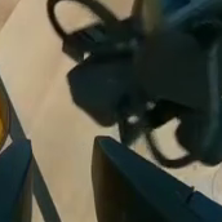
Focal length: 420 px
- the spot at (x=27, y=79) depth from viewpoint: 0.525 meters.
- depth to the spot at (x=183, y=65): 0.276 meters.
- viewer distance to the spot at (x=8, y=102): 0.281 meters.
